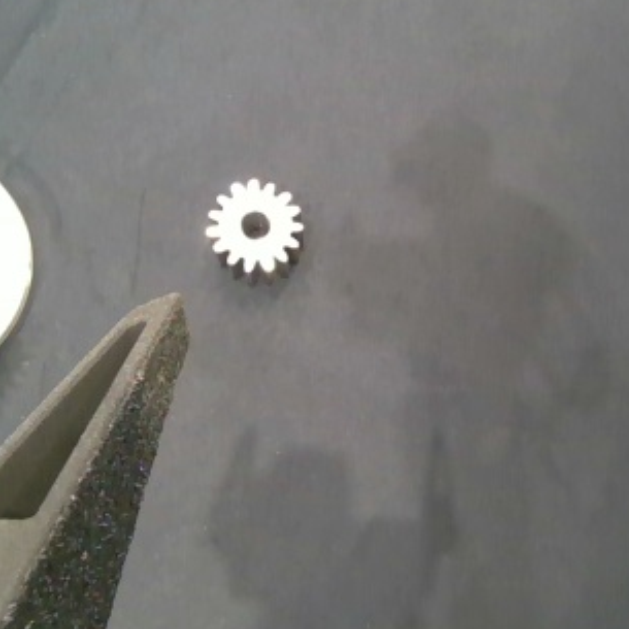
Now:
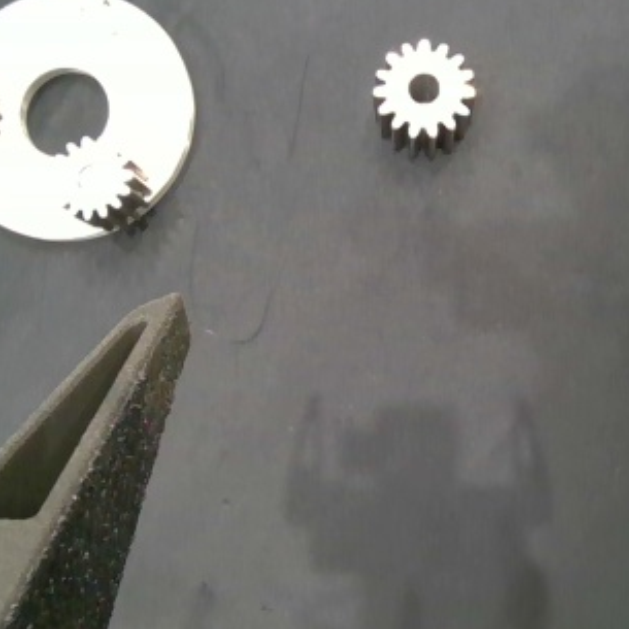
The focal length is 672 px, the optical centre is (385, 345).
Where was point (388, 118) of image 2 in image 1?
[224, 255]
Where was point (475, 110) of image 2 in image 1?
[305, 238]
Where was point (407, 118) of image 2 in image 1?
[241, 254]
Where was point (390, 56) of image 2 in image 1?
[221, 198]
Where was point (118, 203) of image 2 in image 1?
out of view
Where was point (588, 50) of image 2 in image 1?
[404, 174]
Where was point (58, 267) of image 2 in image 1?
out of view
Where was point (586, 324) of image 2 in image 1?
[426, 423]
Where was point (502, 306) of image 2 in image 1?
[349, 414]
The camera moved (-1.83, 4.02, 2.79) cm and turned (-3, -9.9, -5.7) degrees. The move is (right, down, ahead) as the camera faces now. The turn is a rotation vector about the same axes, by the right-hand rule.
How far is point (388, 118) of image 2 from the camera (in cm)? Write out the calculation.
Same point in image 1: (224, 255)
Lens distortion: small
Without the rotation = (224, 255) rotated by (3, 9.9, 5.7) degrees = (353, 212)
Shift in y = 212 − 118 = 94 px
Pixels from centre = 212 − 345 = -133 px
Depth = (focal length × move down − pixels from centre × move ahead) / shift = (672 × 4.02 − (-133) × 2.79) / 94 = (2701.44 − (-371.07)) / 94 = 3072.51 / 94 = 32.7 cm
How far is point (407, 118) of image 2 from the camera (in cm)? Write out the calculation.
Same point in image 1: (241, 254)
Lens distortion: small
Without the rotation = (241, 254) rotated by (3, 9.9, 5.7) degrees = (370, 212)
Shift in y = 212 − 118 = 94 px
Pixels from centre = 212 − 345 = -133 px
Depth = (focal length × move down − pixels from centre × move ahead) / shift = (672 × 4.02 − (-133) × 2.79) / 94 = (2701.44 − (-371.07)) / 94 = 3072.51 / 94 = 32.7 cm
